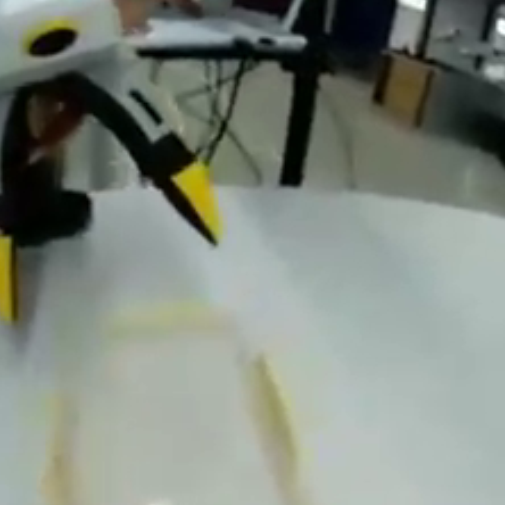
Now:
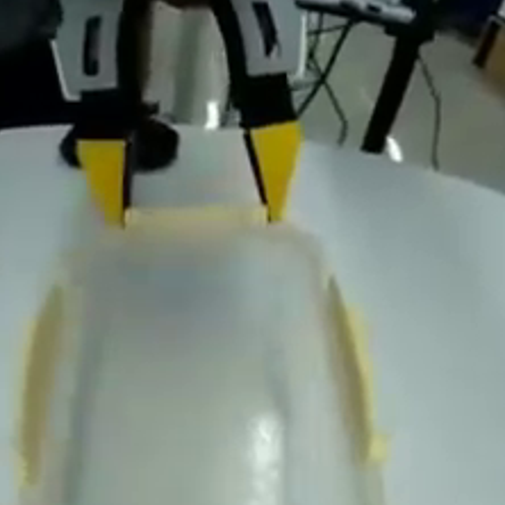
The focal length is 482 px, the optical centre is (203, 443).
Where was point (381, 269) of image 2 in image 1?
[321, 291]
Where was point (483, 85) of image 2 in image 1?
[386, 119]
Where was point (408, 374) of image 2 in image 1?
[373, 388]
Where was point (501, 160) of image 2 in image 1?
[417, 185]
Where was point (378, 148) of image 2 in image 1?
[297, 181]
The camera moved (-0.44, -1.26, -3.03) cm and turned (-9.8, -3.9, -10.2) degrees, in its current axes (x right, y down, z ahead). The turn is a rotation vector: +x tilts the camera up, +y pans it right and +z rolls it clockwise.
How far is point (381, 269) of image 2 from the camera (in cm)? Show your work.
Same point in image 1: (321, 291)
Lens distortion: too large to triangulate
Depth: about 31.7 cm
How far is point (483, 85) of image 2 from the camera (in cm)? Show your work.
Same point in image 1: (386, 119)
Lens distortion: too large to triangulate
Depth: about 281.3 cm
